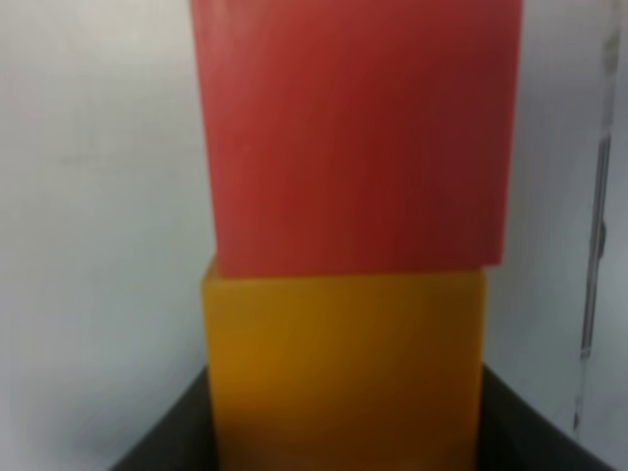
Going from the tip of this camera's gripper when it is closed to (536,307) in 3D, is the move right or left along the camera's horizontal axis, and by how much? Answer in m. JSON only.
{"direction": "right", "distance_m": 0.045}

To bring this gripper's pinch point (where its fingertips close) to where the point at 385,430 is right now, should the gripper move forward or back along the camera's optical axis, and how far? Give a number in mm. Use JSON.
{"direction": "back", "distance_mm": 30}

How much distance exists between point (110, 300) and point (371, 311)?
0.211 feet

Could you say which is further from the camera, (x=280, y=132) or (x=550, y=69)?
(x=550, y=69)

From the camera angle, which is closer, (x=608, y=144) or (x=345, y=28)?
(x=345, y=28)

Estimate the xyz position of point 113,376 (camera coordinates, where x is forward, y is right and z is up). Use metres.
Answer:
(0.130, -0.044, -0.030)

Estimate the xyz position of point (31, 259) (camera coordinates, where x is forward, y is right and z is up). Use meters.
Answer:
(0.120, -0.056, -0.005)

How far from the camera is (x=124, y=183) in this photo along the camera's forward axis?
0.116 meters

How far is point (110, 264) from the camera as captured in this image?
0.398 feet

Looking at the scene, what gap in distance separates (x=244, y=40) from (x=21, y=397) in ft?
0.325

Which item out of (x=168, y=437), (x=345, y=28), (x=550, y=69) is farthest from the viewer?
(x=550, y=69)

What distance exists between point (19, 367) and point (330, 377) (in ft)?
0.252

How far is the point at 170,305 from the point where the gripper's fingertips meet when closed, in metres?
0.037

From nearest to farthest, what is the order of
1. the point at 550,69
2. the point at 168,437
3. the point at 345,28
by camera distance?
the point at 345,28, the point at 168,437, the point at 550,69

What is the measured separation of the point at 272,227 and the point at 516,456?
2.23 inches

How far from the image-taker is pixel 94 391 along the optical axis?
0.131m

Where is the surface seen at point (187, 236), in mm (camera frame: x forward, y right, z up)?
(120, -26, 0)

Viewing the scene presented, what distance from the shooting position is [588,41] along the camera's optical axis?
0.113m

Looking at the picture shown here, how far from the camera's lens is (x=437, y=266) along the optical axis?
3.22 inches

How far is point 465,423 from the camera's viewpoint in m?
0.091

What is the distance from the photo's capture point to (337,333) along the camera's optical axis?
8.5 cm

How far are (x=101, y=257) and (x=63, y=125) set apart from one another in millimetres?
27

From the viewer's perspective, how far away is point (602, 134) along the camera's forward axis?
0.119m

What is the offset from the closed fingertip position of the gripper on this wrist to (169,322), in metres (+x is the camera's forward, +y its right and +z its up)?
(0.006, -0.033, 0.012)

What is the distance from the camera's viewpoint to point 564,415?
91mm

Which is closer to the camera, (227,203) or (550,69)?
(227,203)
